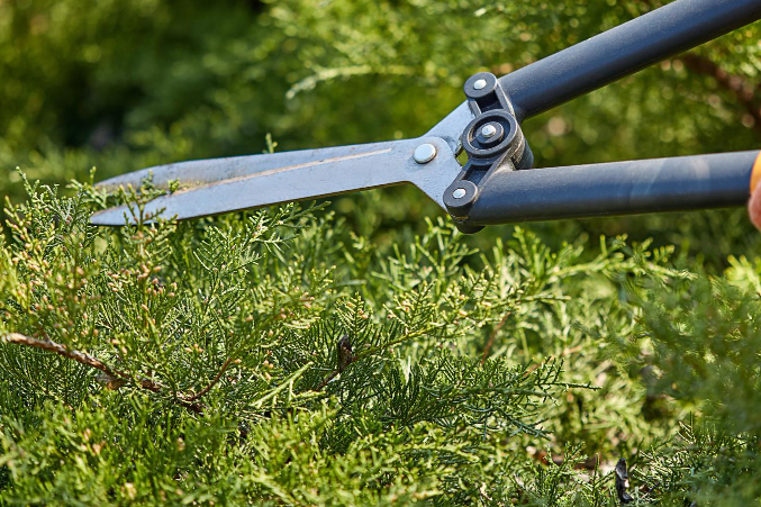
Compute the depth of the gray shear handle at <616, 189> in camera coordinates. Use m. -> 0.733m
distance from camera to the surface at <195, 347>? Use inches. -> 31.0in
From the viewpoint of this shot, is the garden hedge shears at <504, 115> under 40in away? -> yes
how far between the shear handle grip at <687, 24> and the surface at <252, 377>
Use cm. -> 37.0cm
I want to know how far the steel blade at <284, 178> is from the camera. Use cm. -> 85.3cm
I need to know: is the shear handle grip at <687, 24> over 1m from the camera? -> no
